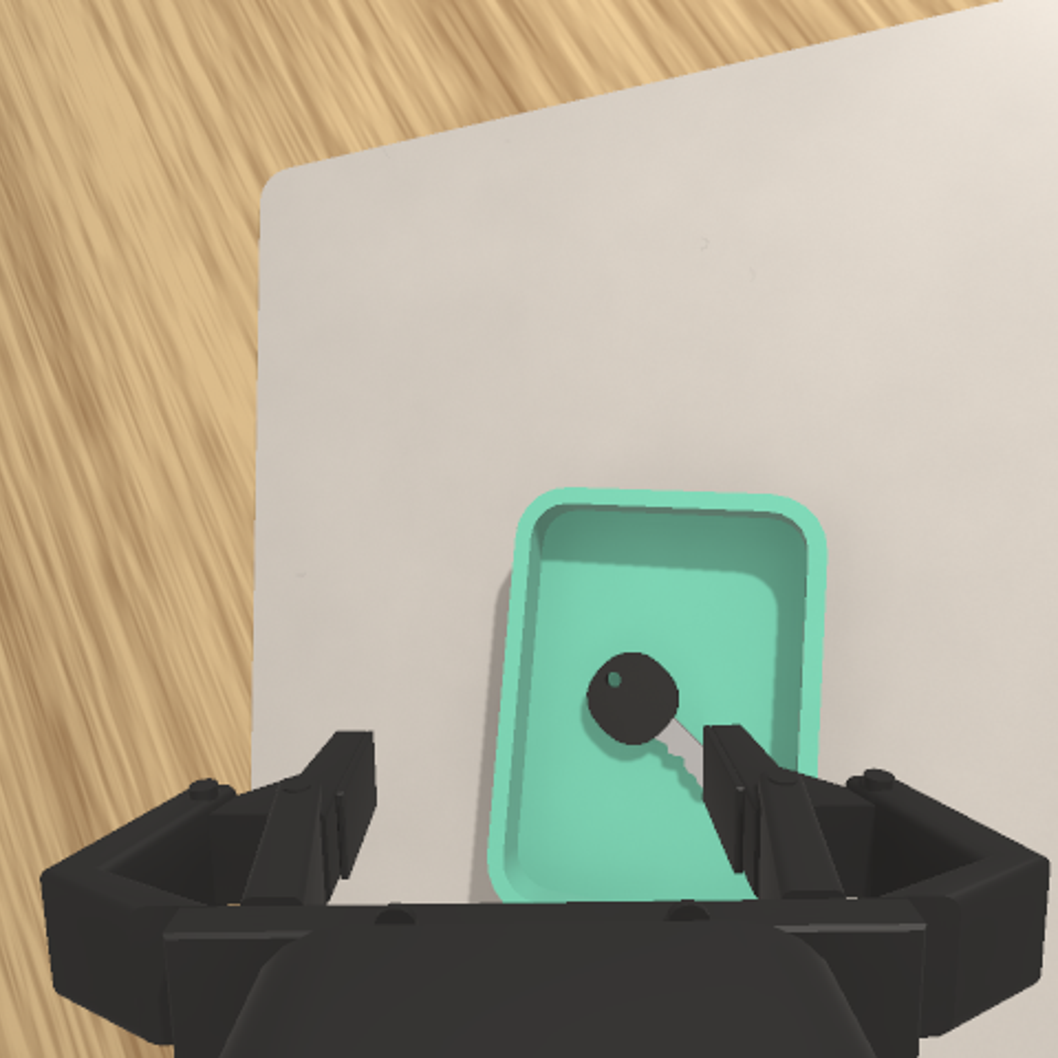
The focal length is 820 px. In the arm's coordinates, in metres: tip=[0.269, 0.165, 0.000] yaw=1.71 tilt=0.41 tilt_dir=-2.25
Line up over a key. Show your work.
Key: pixel (642, 708)
Spot straight below the gripper: (598, 735)
Gap right in the picture ≈ 0.012 m
Gap up in the picture ≈ 0.007 m
Picture right, in the arm's axes = (cos(yaw), sin(yaw)) = (cos(1.71), sin(1.71)) = (-0.139, 0.990)
Picture up, in the arm's axes = (-sin(yaw), cos(yaw)) = (-0.990, -0.139)
Move = gap right · picture right + gap up · picture up = 0.012 · (-0.139, 0.990) + 0.007 · (-0.990, -0.139) = (-0.009, 0.011) m
New position = tip + move = (0.269, 0.165) + (-0.009, 0.011) = (0.260, 0.176) m
Distance to move = √((-0.009)² + 0.011²) = 0.014 m
Lined up to begin with (within 0.02 m)? 0.014 < 0.02, so yes
